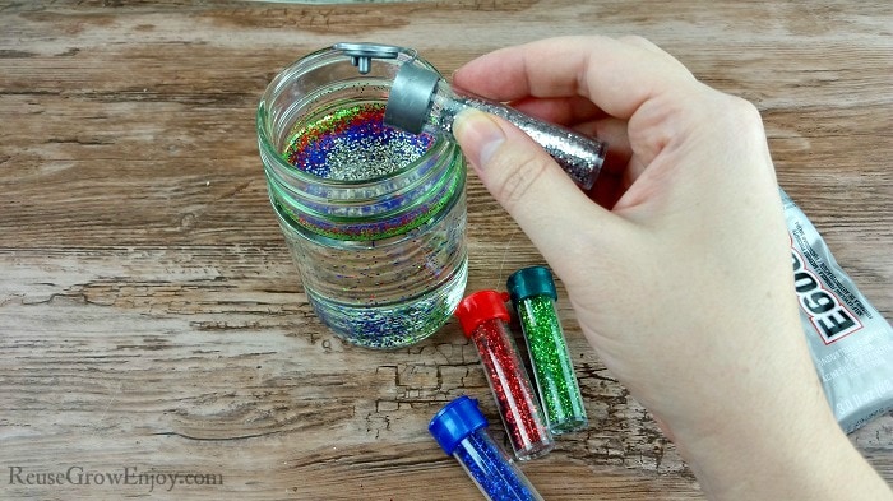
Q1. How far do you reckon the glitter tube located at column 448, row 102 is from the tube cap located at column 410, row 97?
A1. 0.6 inches

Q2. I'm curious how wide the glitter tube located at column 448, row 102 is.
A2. 0.7 inches

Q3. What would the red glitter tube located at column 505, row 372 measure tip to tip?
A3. 2.6 inches

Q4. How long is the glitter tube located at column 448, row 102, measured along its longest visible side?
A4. 3.0 inches

